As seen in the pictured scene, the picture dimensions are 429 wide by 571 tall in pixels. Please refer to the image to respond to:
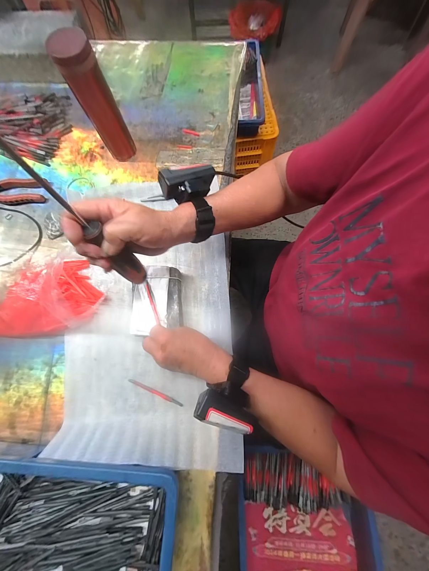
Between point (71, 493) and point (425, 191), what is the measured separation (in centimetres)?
56.1

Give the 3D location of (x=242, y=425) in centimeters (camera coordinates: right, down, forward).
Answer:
(3.1, 15.7, 23.1)

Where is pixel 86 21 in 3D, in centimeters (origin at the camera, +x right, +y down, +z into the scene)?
(-55.8, -116.0, 90.4)

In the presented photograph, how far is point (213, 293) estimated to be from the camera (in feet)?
1.263

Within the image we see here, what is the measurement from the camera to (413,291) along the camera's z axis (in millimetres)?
148

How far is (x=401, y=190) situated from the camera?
6.32 inches

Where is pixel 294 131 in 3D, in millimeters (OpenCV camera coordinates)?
(446, -865, 1158)

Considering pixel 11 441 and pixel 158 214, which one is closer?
pixel 158 214

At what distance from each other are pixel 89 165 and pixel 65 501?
62.6 cm

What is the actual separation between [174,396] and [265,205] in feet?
1.137

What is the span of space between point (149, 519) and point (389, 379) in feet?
1.326

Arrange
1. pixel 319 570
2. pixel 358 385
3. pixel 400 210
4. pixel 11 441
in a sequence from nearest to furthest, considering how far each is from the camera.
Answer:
pixel 400 210 → pixel 358 385 → pixel 11 441 → pixel 319 570

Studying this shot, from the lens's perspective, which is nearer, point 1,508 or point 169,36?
point 1,508

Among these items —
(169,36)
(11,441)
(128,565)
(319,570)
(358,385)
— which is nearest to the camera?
(358,385)

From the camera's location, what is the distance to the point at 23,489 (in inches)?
12.60

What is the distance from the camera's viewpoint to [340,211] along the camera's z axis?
0.217 metres

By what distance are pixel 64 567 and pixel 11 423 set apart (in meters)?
0.226

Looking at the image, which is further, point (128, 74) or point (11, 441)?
point (128, 74)

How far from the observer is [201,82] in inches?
20.20

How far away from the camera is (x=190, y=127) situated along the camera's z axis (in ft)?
1.576

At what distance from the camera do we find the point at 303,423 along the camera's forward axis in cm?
24.3

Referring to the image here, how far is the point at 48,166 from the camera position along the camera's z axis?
1.550 ft

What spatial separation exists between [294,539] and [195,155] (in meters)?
0.930
